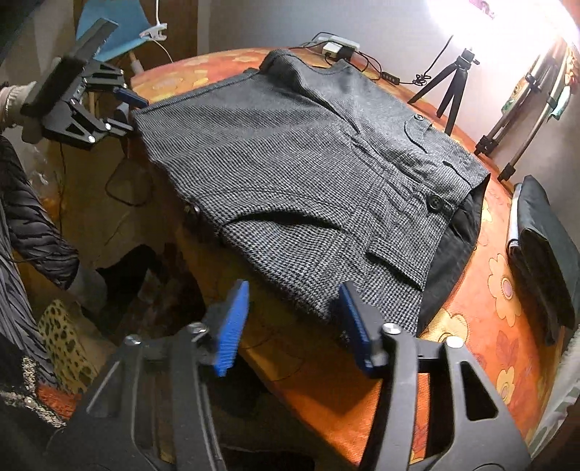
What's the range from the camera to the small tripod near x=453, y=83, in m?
Roughly 0.303 m.
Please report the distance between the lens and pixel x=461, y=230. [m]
About 0.192 m.
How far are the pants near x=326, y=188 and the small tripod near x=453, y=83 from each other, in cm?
roughly 43.6 cm
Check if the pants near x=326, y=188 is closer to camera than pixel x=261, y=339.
No.
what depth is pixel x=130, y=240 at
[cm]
Pixel x=130, y=240 sits about 52.4 cm away.
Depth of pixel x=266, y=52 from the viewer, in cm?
Estimated at 48.5 cm.
